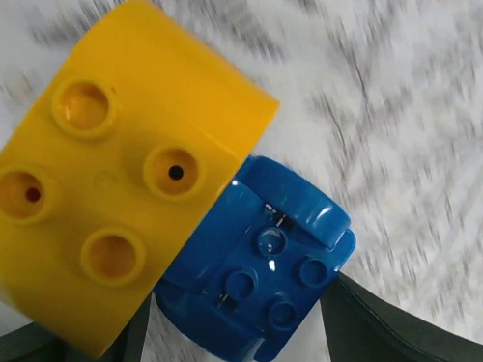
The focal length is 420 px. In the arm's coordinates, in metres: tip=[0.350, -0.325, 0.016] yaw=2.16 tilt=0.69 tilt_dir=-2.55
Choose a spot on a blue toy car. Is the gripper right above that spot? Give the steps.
Blue toy car: pixel (254, 264)
Spot straight below the gripper: (234, 272)
Offset right in the image ≈ 0.005 m
Offset up in the image ≈ 0.013 m
Image right, in the arm's axes = (cos(yaw), sin(yaw)) = (cos(2.16), sin(2.16)) = (-0.556, 0.831)
Image up, in the arm's axes = (-sin(yaw), cos(yaw)) = (-0.831, -0.556)
Move = offset right * image right + offset up * image up = 0.005 * (-0.556, 0.831) + 0.013 * (-0.831, -0.556) = (-0.014, -0.003) m
Target = tip + move = (0.350, -0.325) + (-0.014, -0.003) = (0.336, -0.328) m
Distance to move = sqrt((-0.014)^2 + (-0.003)^2) = 0.014 m
Lined up (within 0.02 m)? 0.014 < 0.02, so yes
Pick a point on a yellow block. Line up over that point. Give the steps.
Yellow block: pixel (109, 168)
Spot straight below the gripper: (234, 272)
Offset right in the image ≈ -0.020 m
Offset up in the image ≈ 0.041 m
Image right, in the arm's axes = (cos(yaw), sin(yaw)) = (cos(2.16), sin(2.16)) = (-0.556, 0.831)
Image up, in the arm's axes = (-sin(yaw), cos(yaw)) = (-0.831, -0.556)
Move = offset right * image right + offset up * image up = -0.020 * (-0.556, 0.831) + 0.041 * (-0.831, -0.556) = (-0.023, -0.039) m
Target = tip + move = (0.350, -0.325) + (-0.023, -0.039) = (0.327, -0.364) m
Distance to move = sqrt((-0.023)^2 + (-0.039)^2) = 0.045 m
Lined up already (within 0.02 m)? 0.045 >= 0.02, so no
